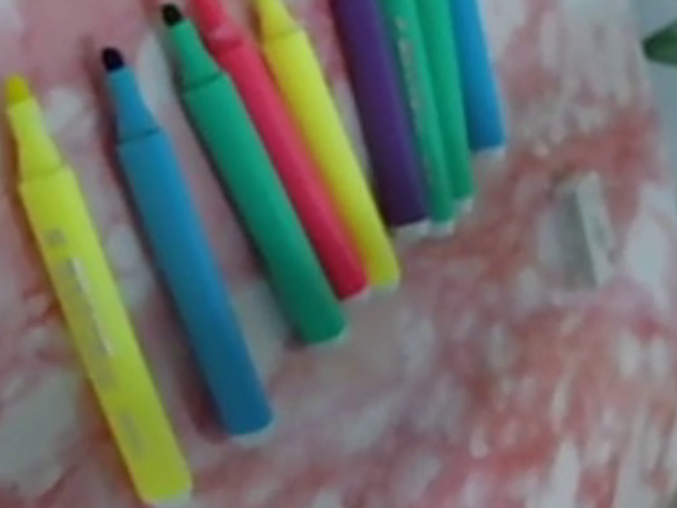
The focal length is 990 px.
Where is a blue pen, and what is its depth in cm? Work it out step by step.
Pixel: (161, 200)
Endpoints: (104, 52), (251, 433)
Apparent span = √((251 - 104)² + (433 - 52)²) = 408 px
True span ≈ 11.9 cm
Distance = focal length × true span / apparent span = 990 × 11.9 / 408 = 28.9 cm
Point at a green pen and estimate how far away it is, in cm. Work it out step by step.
Pixel: (214, 107)
Endpoints: (165, 8), (327, 339)
Apparent span = √((327 - 165)² + (339 - 8)²) = 369 px
True span ≈ 11.8 cm
Distance = focal length × true span / apparent span = 990 × 11.8 / 369 = 31.7 cm
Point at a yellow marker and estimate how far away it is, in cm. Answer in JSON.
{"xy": [98, 321], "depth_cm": 25.0}
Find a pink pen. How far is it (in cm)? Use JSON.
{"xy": [226, 38], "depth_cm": 29.7}
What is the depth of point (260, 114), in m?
0.307
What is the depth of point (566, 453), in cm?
47.9
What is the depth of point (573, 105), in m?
0.516
